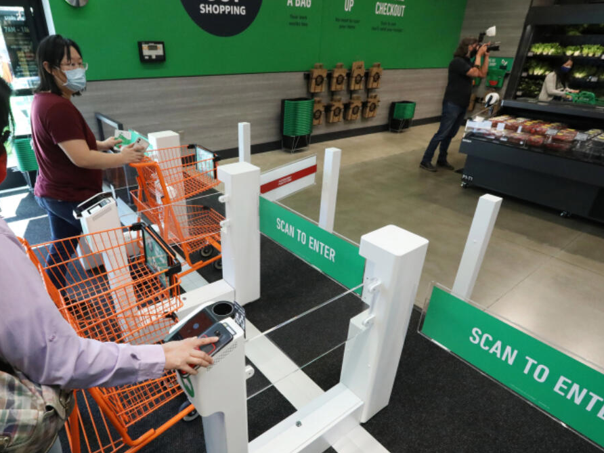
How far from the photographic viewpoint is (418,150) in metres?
7.32

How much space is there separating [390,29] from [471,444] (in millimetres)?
7558

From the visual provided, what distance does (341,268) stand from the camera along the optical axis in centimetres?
196

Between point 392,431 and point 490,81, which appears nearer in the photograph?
point 392,431

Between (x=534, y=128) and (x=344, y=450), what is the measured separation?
456 cm

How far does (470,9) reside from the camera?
905 cm

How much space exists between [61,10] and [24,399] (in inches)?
185

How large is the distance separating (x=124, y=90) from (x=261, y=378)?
13.8 feet

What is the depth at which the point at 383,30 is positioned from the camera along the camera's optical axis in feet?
24.6

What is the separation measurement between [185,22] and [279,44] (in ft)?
5.32

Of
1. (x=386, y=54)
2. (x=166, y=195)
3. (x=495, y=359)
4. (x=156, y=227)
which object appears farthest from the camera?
(x=386, y=54)

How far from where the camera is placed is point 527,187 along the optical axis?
4.89 m

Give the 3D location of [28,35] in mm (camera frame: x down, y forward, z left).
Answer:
(-2229, 4169, 3202)

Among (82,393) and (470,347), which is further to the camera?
(82,393)

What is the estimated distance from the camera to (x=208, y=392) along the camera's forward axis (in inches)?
42.1

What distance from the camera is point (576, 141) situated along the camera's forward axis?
4667 millimetres

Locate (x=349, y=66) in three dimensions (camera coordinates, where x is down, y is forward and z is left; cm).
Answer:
(-297, 725, -85)

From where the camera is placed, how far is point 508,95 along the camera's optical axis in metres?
6.53

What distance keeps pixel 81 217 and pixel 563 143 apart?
5.08m

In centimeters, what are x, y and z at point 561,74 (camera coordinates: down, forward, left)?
(-255, 689, -433)

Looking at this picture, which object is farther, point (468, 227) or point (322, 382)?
point (468, 227)

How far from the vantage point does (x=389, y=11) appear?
293 inches

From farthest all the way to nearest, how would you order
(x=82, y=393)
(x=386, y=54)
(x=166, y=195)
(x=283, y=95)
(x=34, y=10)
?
(x=386, y=54) → (x=283, y=95) → (x=34, y=10) → (x=166, y=195) → (x=82, y=393)
